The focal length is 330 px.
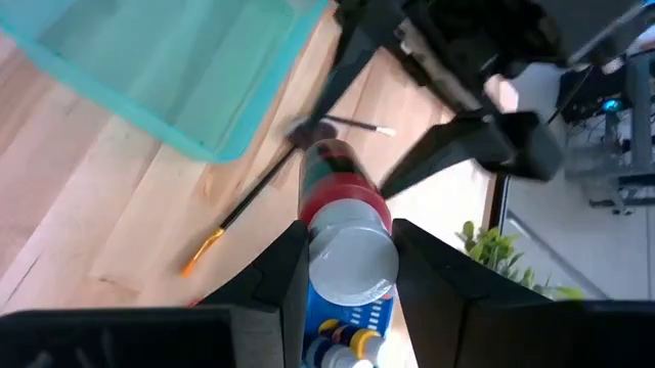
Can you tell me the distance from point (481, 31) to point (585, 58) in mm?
55

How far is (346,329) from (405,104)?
338mm

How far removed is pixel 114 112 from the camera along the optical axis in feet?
0.96

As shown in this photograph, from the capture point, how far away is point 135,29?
309 millimetres

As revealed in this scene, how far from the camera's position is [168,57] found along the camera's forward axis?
1.061ft

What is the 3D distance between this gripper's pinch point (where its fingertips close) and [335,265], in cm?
1.5

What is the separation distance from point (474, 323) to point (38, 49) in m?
0.33

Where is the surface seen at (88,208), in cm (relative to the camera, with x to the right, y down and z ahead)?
(-19.5, 2.1, 27.3)

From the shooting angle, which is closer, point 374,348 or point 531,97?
point 374,348

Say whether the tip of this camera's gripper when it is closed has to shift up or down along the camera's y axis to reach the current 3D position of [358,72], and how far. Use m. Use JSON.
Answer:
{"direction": "up", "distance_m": 0.078}

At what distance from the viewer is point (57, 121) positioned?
26.8cm

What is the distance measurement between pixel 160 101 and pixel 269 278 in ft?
0.99

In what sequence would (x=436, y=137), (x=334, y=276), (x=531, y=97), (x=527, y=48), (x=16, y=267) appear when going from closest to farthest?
(x=334, y=276) → (x=527, y=48) → (x=436, y=137) → (x=16, y=267) → (x=531, y=97)

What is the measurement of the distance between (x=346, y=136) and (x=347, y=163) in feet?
1.00

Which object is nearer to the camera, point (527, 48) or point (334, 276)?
point (334, 276)

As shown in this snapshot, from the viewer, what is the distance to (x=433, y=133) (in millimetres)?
224

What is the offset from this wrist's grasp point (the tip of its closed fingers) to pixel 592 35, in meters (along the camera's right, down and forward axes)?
(0.097, -0.078, 0.025)

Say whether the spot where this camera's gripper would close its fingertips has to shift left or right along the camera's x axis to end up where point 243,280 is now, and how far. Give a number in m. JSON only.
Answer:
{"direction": "left", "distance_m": 0.027}

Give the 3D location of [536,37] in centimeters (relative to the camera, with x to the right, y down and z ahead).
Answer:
(9.9, -6.8, 15.6)

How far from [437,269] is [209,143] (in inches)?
11.91

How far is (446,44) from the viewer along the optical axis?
0.18 meters

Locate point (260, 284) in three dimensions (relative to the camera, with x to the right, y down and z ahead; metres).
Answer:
(-0.013, 0.020, 0.067)

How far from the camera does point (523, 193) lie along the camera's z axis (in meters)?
2.47

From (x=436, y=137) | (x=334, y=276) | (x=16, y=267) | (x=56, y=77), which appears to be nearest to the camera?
(x=334, y=276)

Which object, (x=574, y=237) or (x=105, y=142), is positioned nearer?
(x=105, y=142)

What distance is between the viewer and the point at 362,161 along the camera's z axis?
453 millimetres

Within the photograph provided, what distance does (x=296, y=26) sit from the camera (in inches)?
16.30
